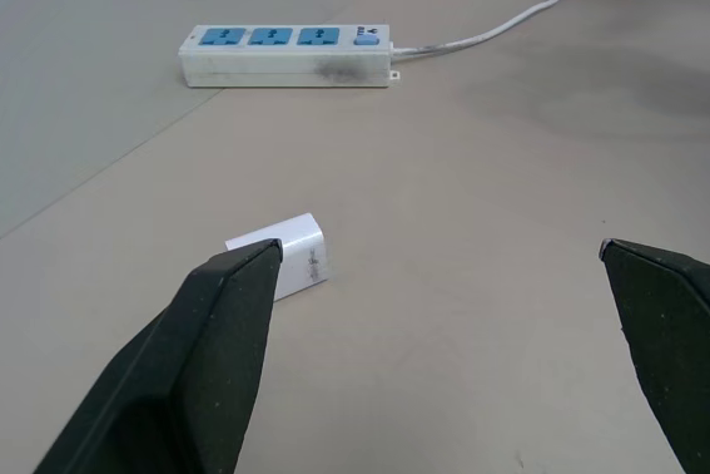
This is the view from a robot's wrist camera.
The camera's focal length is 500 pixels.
Seen from the reverse side of a transparent slide of this photo, which side of the blue switch is the power strip on: left or right? Answer: Right.
To keep a napkin apart from the power strip, which side of the photo, left or right, should it be placed on? Answer: Right.
